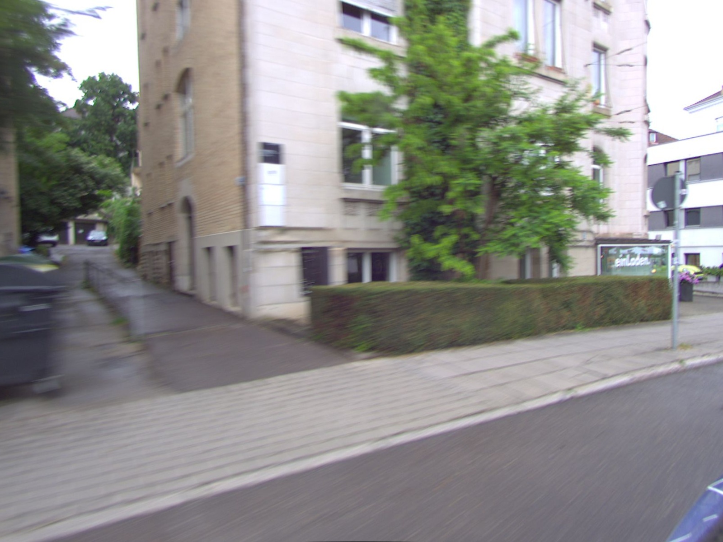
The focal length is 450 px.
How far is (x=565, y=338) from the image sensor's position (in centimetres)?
821

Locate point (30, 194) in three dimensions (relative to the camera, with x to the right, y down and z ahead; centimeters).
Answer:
(-1913, -427, 2589)

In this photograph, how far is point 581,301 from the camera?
9.49 m

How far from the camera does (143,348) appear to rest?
7.51 metres

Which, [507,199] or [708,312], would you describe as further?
[708,312]

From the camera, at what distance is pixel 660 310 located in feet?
37.5

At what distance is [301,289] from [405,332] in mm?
2787

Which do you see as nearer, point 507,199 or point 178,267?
point 507,199

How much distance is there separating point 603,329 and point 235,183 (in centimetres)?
876

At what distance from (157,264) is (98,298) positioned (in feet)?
14.7

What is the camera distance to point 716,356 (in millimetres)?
7112

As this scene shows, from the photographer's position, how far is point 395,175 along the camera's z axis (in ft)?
38.2

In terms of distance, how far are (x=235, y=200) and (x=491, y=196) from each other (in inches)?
237

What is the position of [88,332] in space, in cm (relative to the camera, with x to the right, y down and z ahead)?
(-535, 116, 883)

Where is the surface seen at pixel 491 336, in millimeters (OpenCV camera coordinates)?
(2302, 1120, 7945)

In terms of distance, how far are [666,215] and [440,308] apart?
33997 millimetres

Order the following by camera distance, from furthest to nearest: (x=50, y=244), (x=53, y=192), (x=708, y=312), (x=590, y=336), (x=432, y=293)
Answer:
1. (x=50, y=244)
2. (x=53, y=192)
3. (x=708, y=312)
4. (x=590, y=336)
5. (x=432, y=293)

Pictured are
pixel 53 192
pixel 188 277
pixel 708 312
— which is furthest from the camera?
pixel 53 192

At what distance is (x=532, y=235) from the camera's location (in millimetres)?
8698

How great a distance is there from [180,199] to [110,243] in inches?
1544

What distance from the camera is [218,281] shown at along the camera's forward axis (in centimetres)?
1189

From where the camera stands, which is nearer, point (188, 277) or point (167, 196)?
point (188, 277)

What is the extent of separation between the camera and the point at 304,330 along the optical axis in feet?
27.0
